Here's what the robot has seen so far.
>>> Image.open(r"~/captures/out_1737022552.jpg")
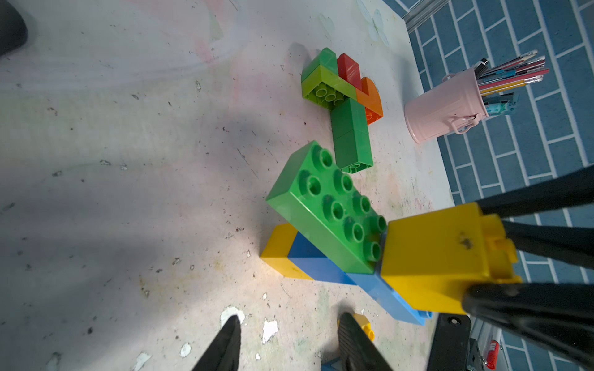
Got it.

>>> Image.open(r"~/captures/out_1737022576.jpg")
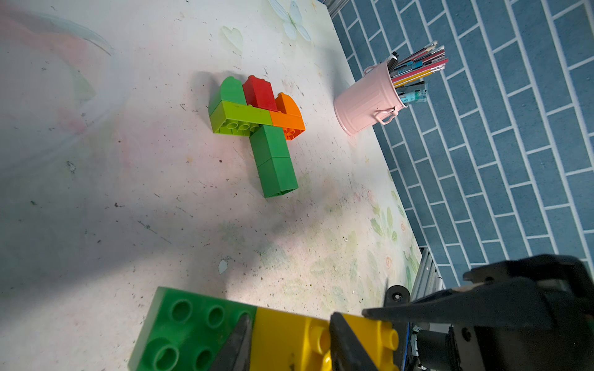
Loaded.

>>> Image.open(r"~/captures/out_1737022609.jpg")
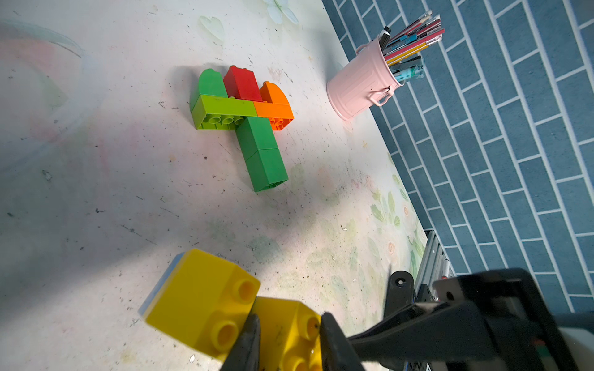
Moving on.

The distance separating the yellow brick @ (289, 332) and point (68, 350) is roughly 16 centimetres.
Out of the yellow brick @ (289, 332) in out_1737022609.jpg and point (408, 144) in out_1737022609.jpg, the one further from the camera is point (408, 144) in out_1737022609.jpg.
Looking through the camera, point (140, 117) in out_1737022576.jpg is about 19 centimetres away.
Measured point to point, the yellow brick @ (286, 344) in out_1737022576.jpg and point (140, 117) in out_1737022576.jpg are 21 centimetres apart.
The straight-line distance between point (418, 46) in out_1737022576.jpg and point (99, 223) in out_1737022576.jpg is 71 centimetres.
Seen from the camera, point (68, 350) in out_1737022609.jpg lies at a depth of 14 centimetres.
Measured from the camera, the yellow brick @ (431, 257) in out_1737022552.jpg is 9 centimetres away.
